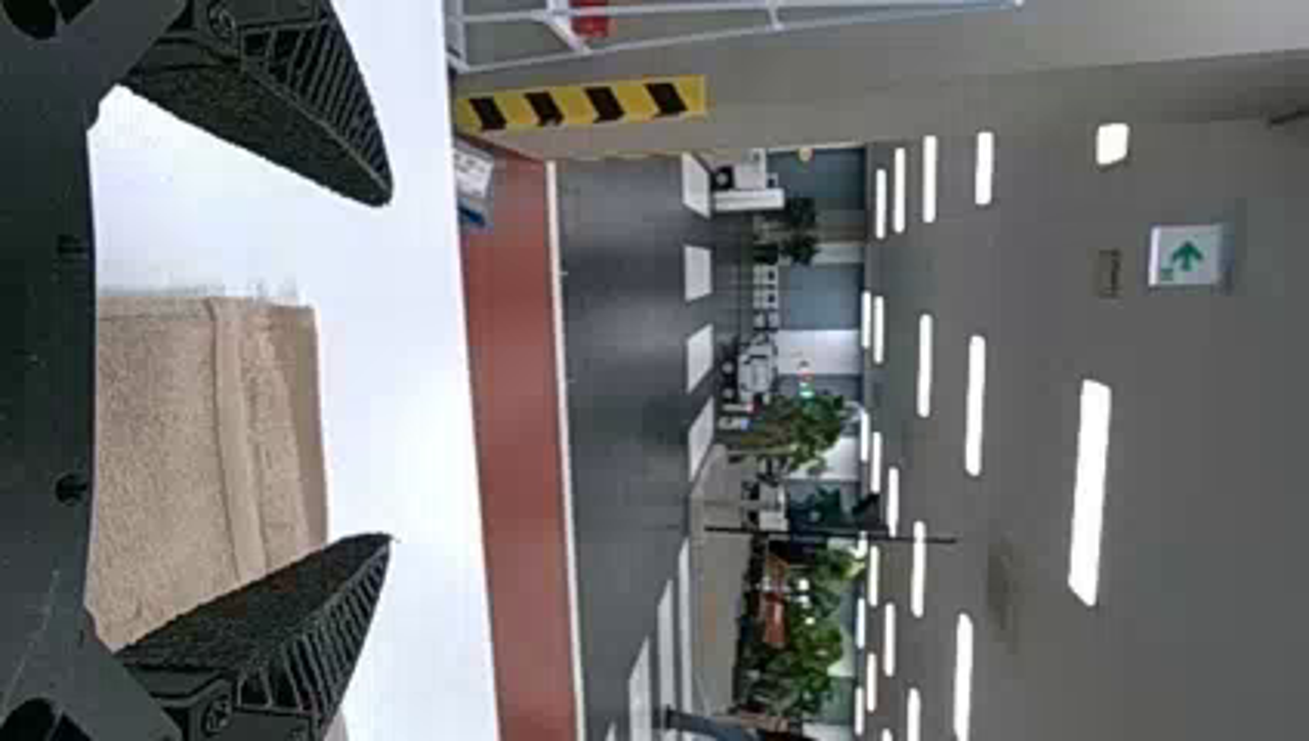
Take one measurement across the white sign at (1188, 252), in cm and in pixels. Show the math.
Actual size ≈ 22.1 cm
Opposite edges: (1188, 226), (1188, 285)
Size in the image = 285 - 226 = 59 px
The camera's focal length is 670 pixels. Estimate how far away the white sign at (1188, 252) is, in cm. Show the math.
Distance = focal length · actual size / size in the image = 670 · 22.1 / 59 = 251.0 cm
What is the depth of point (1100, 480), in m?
3.539
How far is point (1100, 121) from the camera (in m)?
2.292
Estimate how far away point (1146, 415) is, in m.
3.111
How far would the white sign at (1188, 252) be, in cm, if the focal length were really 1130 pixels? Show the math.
Distance = focal length · actual size / size in the image = 1130 · 22.1 / 59 = 423.3 cm
